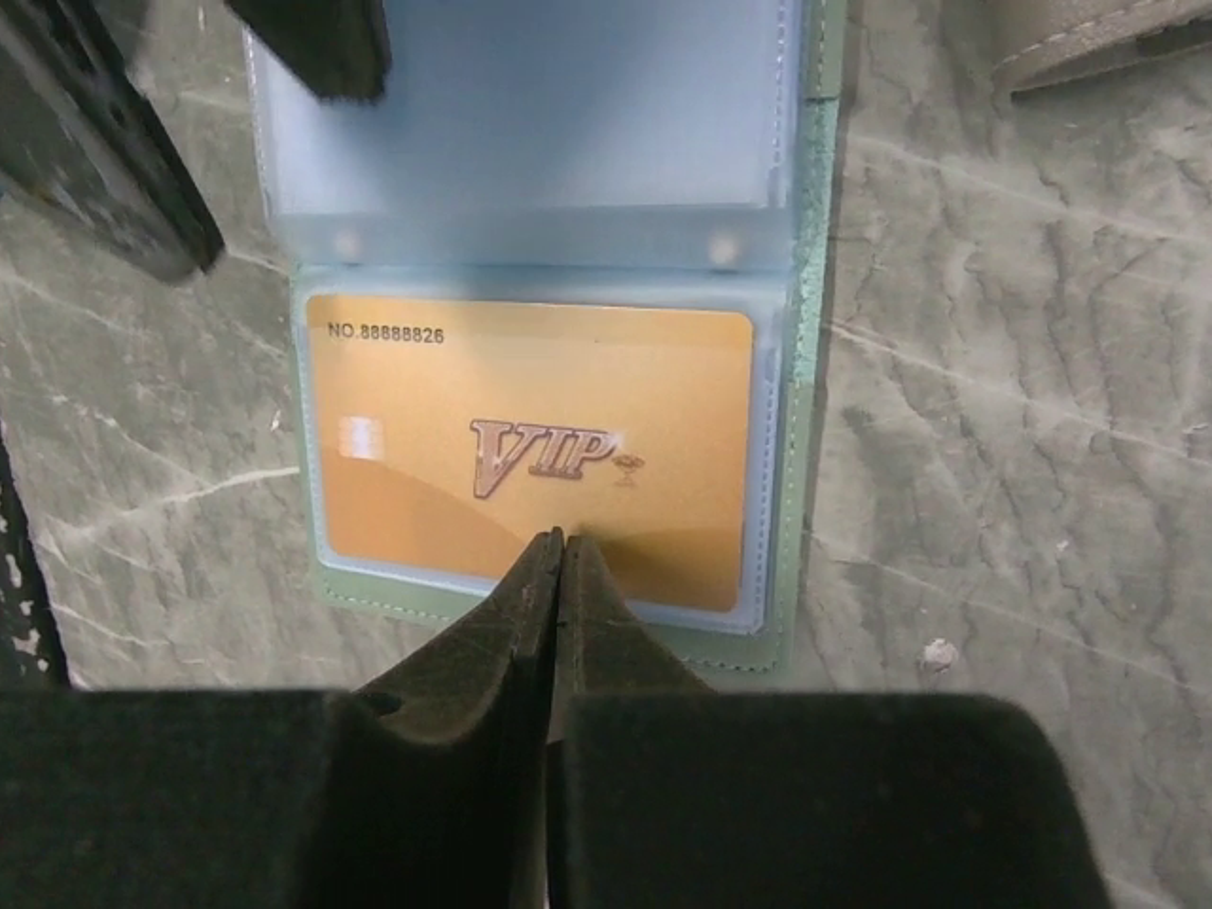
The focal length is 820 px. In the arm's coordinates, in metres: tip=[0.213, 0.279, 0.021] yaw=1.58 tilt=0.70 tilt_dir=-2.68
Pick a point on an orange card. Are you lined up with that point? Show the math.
Orange card: at (527, 417)
Where the gripper would land if lowered vertically: (587, 530)
Gap right in the picture: about -0.008 m
Gap up in the picture: about 0.024 m
Picture right, in the arm's axes = (cos(yaw), sin(yaw)) = (cos(1.58), sin(1.58)) = (-0.009, 1.000)
Picture up, in the arm's axes = (-sin(yaw), cos(yaw)) = (-1.000, -0.009)
Move = gap right * picture right + gap up * picture up = -0.008 * (-0.009, 1.000) + 0.024 * (-1.000, -0.009) = (-0.024, -0.008) m
New position = tip + move = (0.213, 0.279) + (-0.024, -0.008) = (0.189, 0.271) m
Distance to move = sqrt((-0.024)^2 + (-0.008)^2) = 0.025 m
Lined up (within 0.02 m)? 0.025 >= 0.02, so no
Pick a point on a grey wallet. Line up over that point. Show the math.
Grey wallet: at (1061, 48)
Where the gripper would land if lowered vertically: (587, 530)
Gap right in the picture: about 0.071 m
Gap up in the picture: about 0.078 m
Picture right, in the arm's axes = (cos(yaw), sin(yaw)) = (cos(1.58), sin(1.58)) = (-0.009, 1.000)
Picture up, in the arm's axes = (-sin(yaw), cos(yaw)) = (-1.000, -0.009)
Move = gap right * picture right + gap up * picture up = 0.071 * (-0.009, 1.000) + 0.078 * (-1.000, -0.009) = (-0.079, 0.070) m
New position = tip + move = (0.213, 0.279) + (-0.079, 0.070) = (0.134, 0.349) m
Distance to move = sqrt((-0.079)^2 + 0.070^2) = 0.106 m
Lined up already (within 0.02 m)? 0.106 >= 0.02, so no
